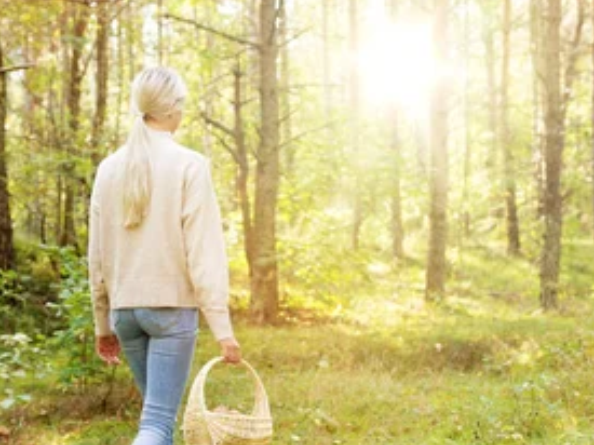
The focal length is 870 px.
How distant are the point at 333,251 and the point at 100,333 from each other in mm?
8494

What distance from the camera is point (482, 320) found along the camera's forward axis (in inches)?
435

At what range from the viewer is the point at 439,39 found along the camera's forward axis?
13894mm

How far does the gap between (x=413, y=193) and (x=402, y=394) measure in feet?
30.6

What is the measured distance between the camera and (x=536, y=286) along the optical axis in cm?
1698

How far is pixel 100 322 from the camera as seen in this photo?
442cm

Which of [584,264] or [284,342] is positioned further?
[584,264]

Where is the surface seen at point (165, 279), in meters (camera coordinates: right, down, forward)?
(-0.61, 0.26, 3.97)

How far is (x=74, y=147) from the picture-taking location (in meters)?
11.0

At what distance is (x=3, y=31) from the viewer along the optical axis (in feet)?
43.8

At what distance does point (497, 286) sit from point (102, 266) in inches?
550

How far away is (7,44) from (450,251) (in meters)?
13.5

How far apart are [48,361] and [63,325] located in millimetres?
3943

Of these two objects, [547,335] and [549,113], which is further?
[549,113]

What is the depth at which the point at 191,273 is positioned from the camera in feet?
13.0

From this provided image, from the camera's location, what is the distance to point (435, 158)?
46.4 feet

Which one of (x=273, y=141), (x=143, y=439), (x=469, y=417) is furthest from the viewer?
(x=273, y=141)

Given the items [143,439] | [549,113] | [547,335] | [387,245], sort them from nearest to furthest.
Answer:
[143,439] < [547,335] < [549,113] < [387,245]

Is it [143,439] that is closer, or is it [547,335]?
[143,439]

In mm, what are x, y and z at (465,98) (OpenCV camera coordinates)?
(5505, -4097, 29812)

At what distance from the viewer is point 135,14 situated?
17307mm

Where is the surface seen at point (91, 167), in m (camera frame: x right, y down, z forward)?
(-2.59, -0.70, 10.85)

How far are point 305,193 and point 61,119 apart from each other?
4129 millimetres
